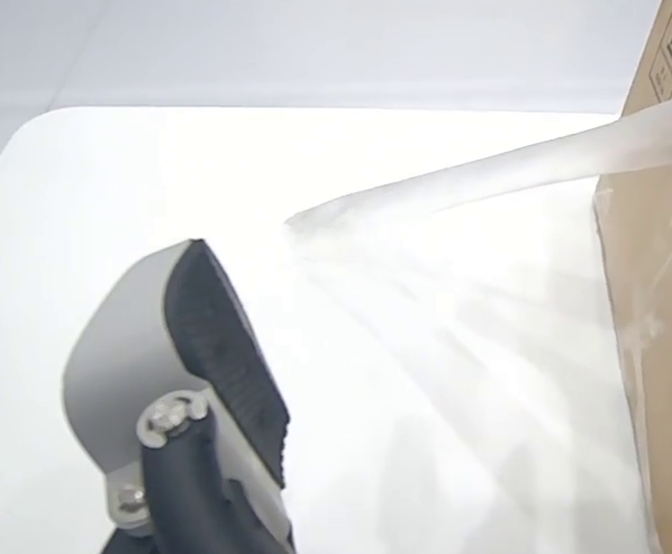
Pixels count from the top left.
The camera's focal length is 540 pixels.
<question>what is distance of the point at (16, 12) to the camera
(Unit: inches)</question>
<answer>72.3</answer>
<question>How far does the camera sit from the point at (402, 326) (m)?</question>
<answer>0.284</answer>
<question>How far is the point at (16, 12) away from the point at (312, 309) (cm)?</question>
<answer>198.5</answer>
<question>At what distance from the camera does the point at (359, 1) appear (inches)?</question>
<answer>71.9</answer>
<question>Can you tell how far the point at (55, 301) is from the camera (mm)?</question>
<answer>319</answer>
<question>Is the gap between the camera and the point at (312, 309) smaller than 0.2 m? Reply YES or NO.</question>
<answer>NO</answer>
